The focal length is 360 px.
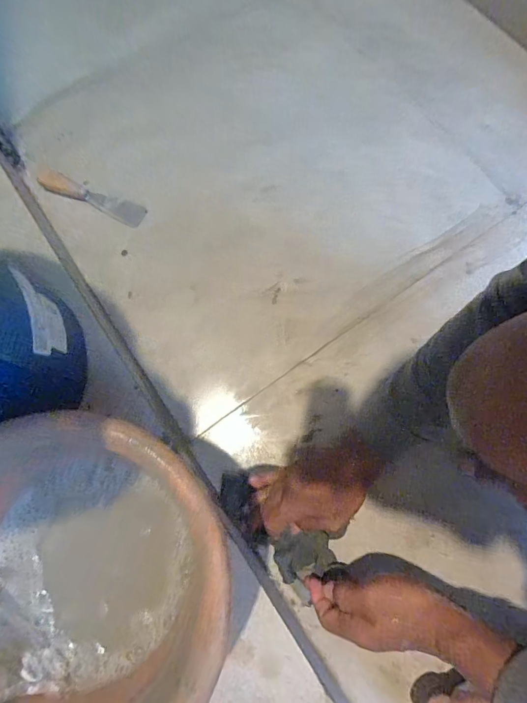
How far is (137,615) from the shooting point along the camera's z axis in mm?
316

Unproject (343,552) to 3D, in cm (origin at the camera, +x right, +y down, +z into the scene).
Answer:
(9.5, 23.9, 42.6)

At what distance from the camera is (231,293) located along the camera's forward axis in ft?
1.685

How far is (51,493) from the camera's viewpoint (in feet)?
1.093

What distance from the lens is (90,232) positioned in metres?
0.546

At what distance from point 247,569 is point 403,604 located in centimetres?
15.6

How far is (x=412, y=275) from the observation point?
0.511 metres

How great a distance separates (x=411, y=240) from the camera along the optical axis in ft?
1.730

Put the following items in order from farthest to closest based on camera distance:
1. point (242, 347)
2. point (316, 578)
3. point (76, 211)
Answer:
point (76, 211) > point (242, 347) > point (316, 578)

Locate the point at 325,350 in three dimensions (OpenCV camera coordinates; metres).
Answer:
(0.084, -0.002, 0.488)

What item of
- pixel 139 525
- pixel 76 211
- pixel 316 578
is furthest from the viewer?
pixel 76 211

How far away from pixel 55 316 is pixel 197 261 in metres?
0.210

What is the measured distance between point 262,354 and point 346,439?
0.513 feet

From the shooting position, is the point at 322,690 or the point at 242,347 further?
the point at 242,347

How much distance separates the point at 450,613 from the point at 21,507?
38.6 cm

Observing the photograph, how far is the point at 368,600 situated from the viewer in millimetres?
318

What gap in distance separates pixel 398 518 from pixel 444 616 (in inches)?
5.59

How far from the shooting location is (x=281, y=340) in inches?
19.59

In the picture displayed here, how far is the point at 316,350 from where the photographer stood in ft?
1.602

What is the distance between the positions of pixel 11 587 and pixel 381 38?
96.2cm

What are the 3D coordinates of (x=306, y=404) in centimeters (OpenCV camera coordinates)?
(5.6, 7.0, 46.9)

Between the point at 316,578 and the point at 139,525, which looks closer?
the point at 139,525

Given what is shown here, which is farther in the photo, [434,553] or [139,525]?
[434,553]
